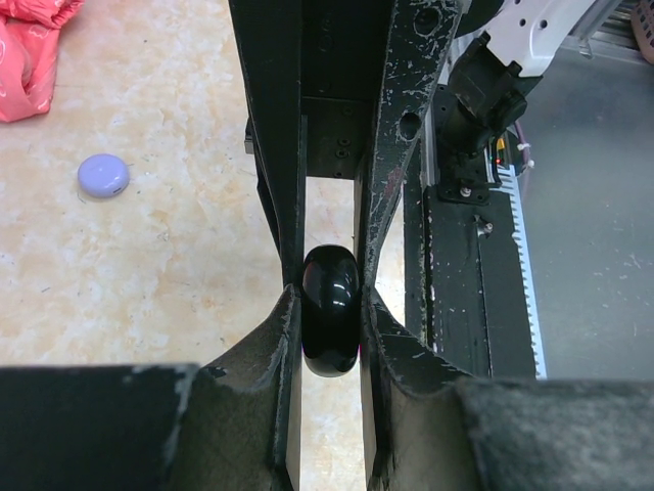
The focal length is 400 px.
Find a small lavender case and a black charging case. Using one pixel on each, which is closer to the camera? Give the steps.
Small lavender case: at (103, 175), depth ≈ 41.6 cm
Black charging case: at (330, 338), depth ≈ 12.9 cm
Comparison: 12.9 < 41.6
Closer: black charging case
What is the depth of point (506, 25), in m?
0.39
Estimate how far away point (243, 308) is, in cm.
40.5
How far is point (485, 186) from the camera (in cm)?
51.4
